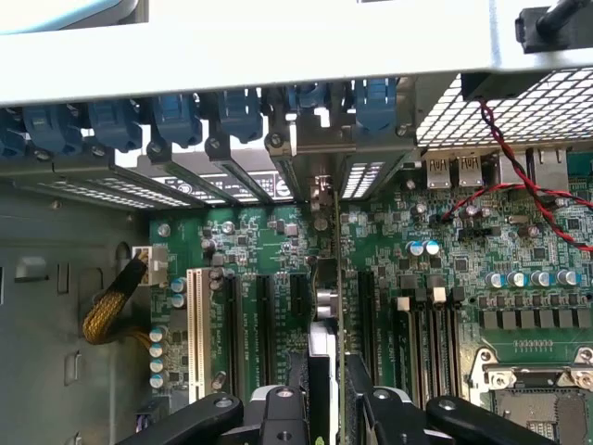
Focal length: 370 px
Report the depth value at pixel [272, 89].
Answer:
11.6 centimeters
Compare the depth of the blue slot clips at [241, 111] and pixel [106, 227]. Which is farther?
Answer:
pixel [106, 227]
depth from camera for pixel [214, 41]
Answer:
7.9 centimeters
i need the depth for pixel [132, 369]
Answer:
21.7 centimeters
